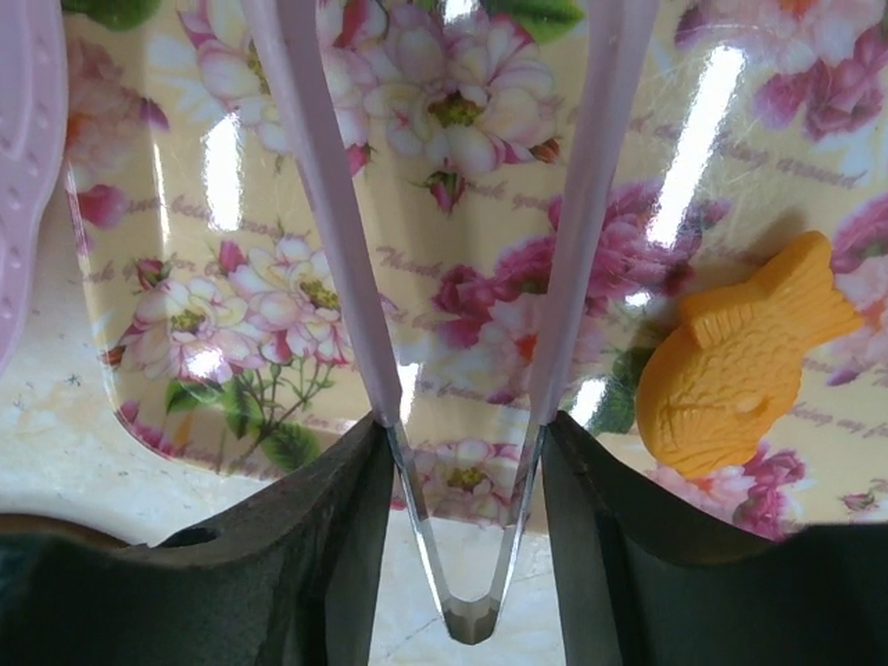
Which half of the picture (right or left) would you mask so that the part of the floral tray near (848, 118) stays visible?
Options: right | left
left
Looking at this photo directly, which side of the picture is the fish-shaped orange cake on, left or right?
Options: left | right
right
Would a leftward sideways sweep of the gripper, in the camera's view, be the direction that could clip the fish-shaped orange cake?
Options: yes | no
no
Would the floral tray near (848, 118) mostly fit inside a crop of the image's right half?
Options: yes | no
yes
